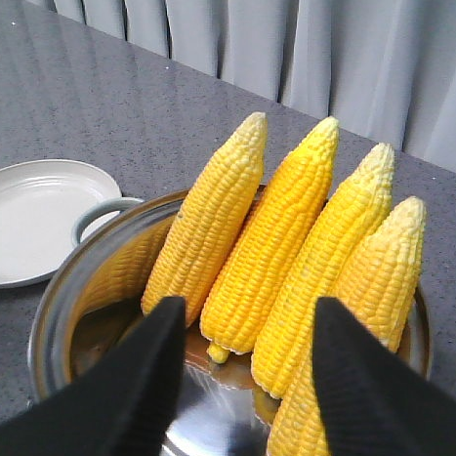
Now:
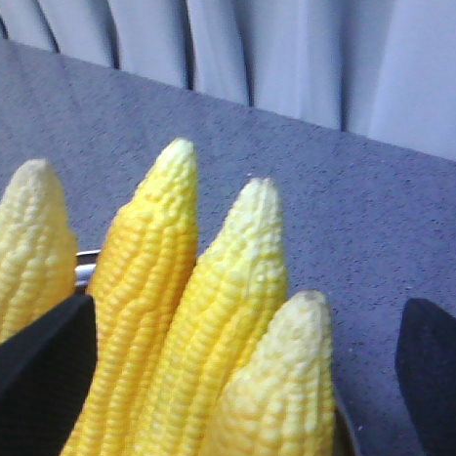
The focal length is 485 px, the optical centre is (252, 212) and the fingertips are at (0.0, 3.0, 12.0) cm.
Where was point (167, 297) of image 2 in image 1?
[313, 207]
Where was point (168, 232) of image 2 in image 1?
[320, 168]
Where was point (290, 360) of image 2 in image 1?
[405, 226]
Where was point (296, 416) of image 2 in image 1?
[405, 253]
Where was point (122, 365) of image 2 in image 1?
[282, 241]
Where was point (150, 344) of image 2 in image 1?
[299, 232]
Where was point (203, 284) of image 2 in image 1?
[345, 195]
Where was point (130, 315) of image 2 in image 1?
[292, 212]
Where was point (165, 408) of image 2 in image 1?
[312, 262]
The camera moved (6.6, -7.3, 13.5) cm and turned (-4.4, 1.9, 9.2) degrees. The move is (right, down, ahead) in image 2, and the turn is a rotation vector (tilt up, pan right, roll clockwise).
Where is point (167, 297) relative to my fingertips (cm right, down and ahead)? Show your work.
In image 1: (313, 207)
Lens distortion: small
Without the rotation = (313, 207) rotated by (4.4, -1.9, -9.2) degrees = (292, 161)
Parallax in y = 161 - 297 = -136 px
Pixels from centre = 161 - 212 = -51 px
Depth = (focal length * move down - pixels from centre * move ahead) / parallax = (485 * (-7.3) - (-51) * 13.5) / (-136) = (-3540.5 - (-688.5)) / (-136) = -2852 / (-136) = 21.0 cm
Right of the camera = (x - centre x) * depth / focal length = (167 - 252) * 21.0 / 485 = -3.7 cm
Down from the camera = (y - centre y) * depth / focal length = (297 - 212) * 21.0 / 485 = 3.7 cm
Offset = (right, down, depth) - fingertips = (-3.7, 3.7, 21.0) - (0.0, 3.0, 12.0) = (-3.7, 0.7, 9.0) cm
Between the fingers? no
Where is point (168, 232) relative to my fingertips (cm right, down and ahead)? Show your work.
In image 1: (320, 168)
Lens distortion: small
Without the rotation = (320, 168) rotated by (4.4, -1.9, -9.2) degrees = (293, 121)
Parallax in x = 293 - 168 = 125 px
Pixels from centre = 293 - 252 = 41 px
Depth = (focal length * move right - pixels from centre * move ahead) / parallax = (485 * 6.6 - 41 * 13.5) / 125 = (3201 - 553.5) / 125 = 2647.5 / 125 = 21.2 cm
Right of the camera = (x - centre x) * depth / focal length = (168 - 252) * 21.2 / 485 = -3.7 cm
Down from the camera = (y - centre y) * depth / focal length = (232 - 212) * 21.2 / 485 = 0.9 cm
Offset = (right, down, depth) - fingertips = (-3.7, 0.9, 21.2) - (0.0, 3.0, 12.0) = (-3.7, -2.1, 9.2) cm
Between the fingers? no
